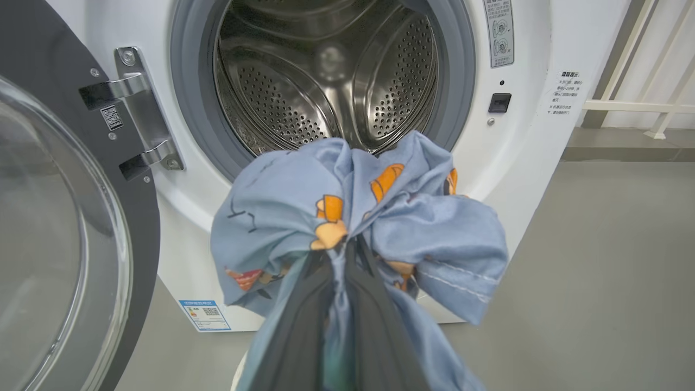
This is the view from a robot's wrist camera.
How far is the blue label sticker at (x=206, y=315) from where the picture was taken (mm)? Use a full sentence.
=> The distance from the camera to the blue label sticker at (x=206, y=315) is 491 mm.
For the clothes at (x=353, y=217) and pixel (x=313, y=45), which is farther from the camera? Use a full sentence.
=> When the clothes at (x=353, y=217) and pixel (x=313, y=45) are compared by camera distance, the farther is pixel (x=313, y=45).
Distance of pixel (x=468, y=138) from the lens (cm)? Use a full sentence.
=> The camera sees pixel (x=468, y=138) at a depth of 32.9 cm.
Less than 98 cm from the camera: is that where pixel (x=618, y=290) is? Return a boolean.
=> true
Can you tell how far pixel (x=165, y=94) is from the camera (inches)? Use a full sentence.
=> From where the picture was taken, pixel (x=165, y=94) is about 11.2 in away.
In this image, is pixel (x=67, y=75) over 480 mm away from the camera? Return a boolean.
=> false
